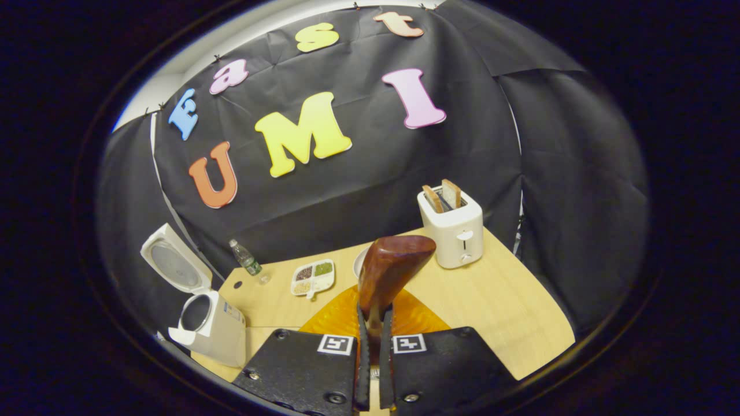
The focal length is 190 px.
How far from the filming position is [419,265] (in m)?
0.08

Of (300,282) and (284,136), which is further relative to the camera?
(284,136)

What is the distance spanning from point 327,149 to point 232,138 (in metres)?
0.48

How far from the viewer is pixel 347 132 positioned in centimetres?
64.8

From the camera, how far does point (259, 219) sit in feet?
2.43

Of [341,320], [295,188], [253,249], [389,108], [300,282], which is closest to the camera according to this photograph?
[341,320]

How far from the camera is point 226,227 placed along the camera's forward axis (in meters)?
0.73

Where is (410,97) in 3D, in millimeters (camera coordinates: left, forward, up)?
(-150, 587, 502)

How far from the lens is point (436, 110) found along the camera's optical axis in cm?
60.3

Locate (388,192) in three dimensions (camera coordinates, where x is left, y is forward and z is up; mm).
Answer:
(-66, 727, 85)

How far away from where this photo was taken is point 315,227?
76.8 centimetres

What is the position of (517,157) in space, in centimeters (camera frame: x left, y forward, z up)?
(-69.6, 65.5, 29.6)

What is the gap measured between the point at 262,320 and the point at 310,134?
2.542 feet

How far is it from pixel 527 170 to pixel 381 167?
0.70m

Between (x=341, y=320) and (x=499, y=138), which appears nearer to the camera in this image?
(x=341, y=320)

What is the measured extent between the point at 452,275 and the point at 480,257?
97mm

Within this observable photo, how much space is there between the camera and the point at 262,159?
657 millimetres

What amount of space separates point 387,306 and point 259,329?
56.4cm

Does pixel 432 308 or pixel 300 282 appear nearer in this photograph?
pixel 432 308

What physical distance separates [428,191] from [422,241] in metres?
0.41

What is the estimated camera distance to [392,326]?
83 mm

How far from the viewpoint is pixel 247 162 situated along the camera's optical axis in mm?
652

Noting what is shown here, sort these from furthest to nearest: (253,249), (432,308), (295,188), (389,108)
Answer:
(253,249)
(295,188)
(389,108)
(432,308)
